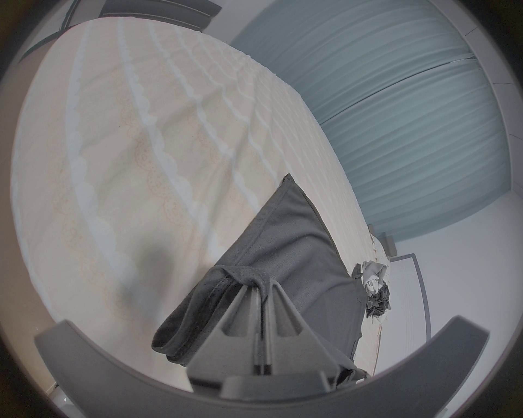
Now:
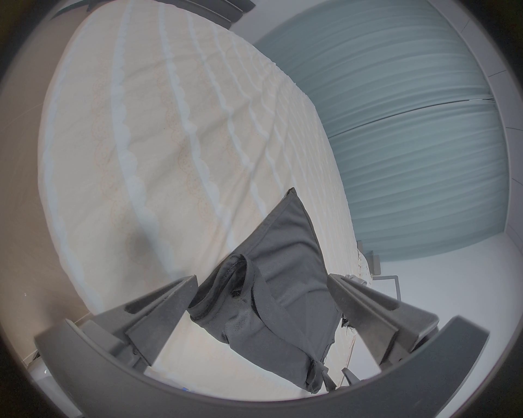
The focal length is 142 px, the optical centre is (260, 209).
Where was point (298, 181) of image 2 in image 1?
[294, 167]
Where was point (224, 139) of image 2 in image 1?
[194, 128]
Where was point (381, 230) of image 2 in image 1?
[390, 209]
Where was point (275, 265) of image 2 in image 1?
[281, 267]
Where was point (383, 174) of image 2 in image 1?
[382, 152]
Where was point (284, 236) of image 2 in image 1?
[287, 230]
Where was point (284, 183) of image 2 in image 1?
[277, 170]
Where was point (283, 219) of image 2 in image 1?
[282, 210]
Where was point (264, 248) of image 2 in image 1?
[262, 249]
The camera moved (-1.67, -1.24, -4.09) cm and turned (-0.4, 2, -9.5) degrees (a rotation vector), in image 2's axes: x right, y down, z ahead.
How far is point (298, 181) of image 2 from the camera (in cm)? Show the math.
Same point in image 1: (294, 167)
Lens distortion: small
Without the rotation = (294, 167) rotated by (0.4, -2, 9.5) degrees = (295, 172)
Disparity in y = 172 - 181 = -9 px, too small to triangulate
Estimated depth ≈ 35.3 cm
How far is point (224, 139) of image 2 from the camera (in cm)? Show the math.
Same point in image 1: (194, 128)
Lens distortion: too large to triangulate
Estimated depth ≈ 18.6 cm
